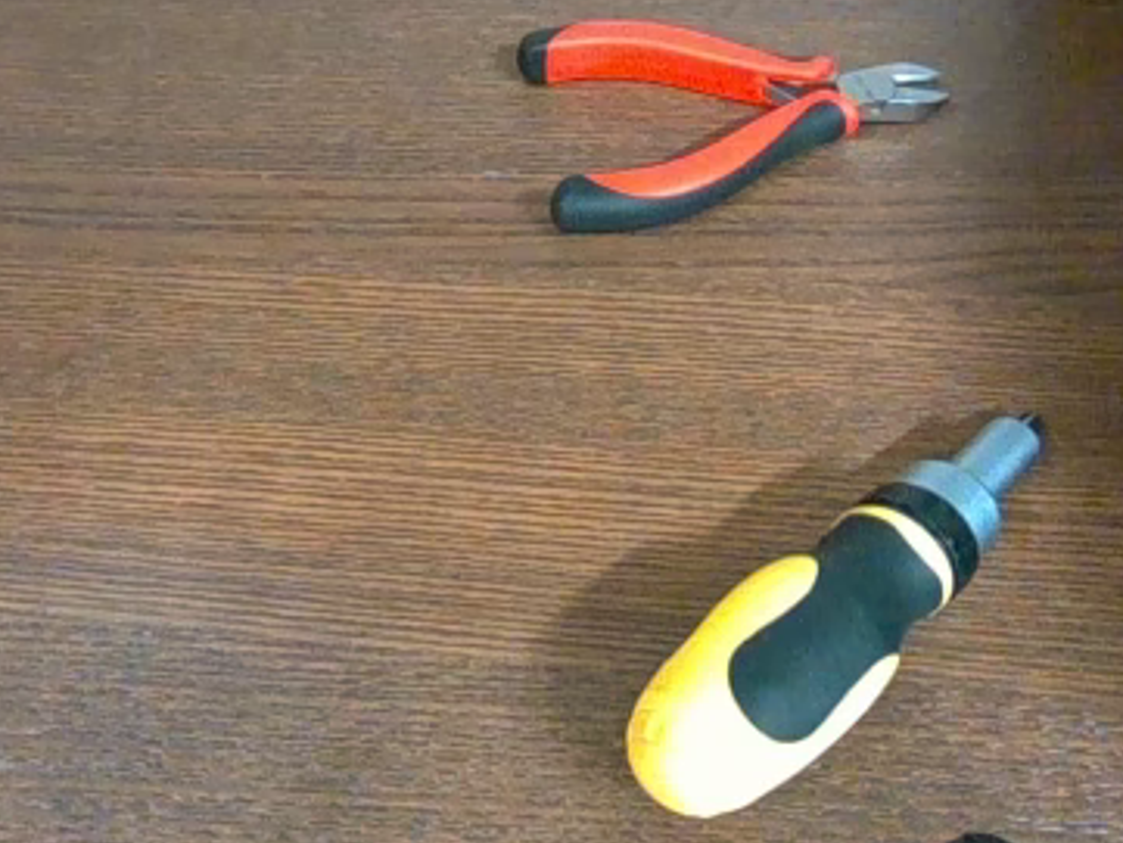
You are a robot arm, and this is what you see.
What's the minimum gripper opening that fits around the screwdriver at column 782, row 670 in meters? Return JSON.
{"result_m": 0.024}
